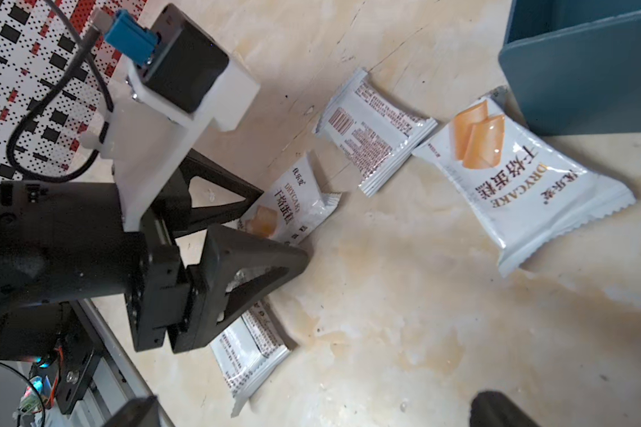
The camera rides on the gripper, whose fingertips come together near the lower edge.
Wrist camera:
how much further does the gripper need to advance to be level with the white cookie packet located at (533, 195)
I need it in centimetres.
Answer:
8.7 cm more.
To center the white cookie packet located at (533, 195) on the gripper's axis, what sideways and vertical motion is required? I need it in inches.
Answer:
To center the white cookie packet located at (533, 195) on the tool axis, the gripper moves 3.8 in right and 0.8 in up.
